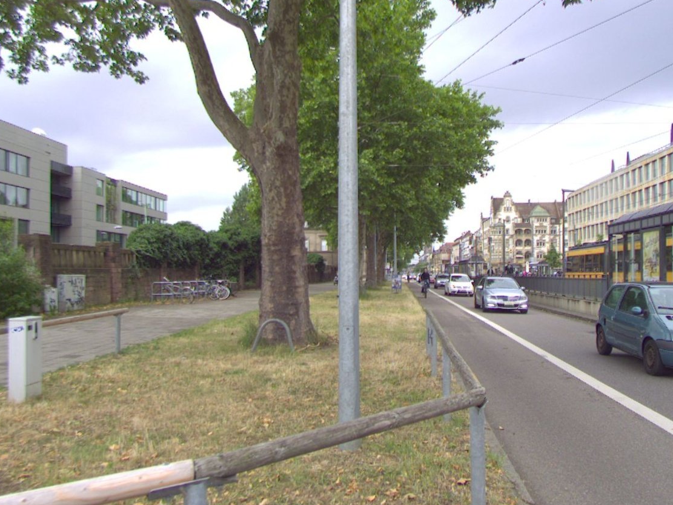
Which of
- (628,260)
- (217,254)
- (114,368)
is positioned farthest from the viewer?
(217,254)

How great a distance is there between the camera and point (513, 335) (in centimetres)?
1447

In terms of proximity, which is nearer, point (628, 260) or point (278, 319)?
point (278, 319)

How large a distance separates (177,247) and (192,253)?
5.49ft

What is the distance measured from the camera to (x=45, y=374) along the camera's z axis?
8.50m

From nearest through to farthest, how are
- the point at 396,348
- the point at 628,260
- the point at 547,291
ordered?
1. the point at 396,348
2. the point at 628,260
3. the point at 547,291

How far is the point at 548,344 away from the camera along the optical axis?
1268cm

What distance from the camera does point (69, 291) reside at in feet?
63.5

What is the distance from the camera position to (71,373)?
8.28m

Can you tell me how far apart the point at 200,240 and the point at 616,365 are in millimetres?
25250

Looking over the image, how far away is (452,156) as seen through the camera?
29.1 metres

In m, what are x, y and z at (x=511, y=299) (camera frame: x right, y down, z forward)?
(6.94, 1.77, 23.70)

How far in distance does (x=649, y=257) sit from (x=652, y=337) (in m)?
8.77

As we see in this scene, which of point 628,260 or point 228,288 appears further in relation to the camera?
point 228,288

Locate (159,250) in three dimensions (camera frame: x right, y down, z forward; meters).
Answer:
(-8.05, -0.09, 27.45)

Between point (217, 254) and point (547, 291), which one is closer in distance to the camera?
point (547, 291)

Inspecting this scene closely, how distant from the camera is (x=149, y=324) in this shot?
15.8 meters

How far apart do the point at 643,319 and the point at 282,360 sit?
5.85 m

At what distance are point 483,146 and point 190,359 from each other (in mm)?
22481

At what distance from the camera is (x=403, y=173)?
30277mm

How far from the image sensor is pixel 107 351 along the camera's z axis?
10.8 metres

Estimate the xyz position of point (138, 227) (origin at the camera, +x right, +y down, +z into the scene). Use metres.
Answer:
(-9.04, -1.08, 27.69)

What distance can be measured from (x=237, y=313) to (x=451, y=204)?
4376 centimetres
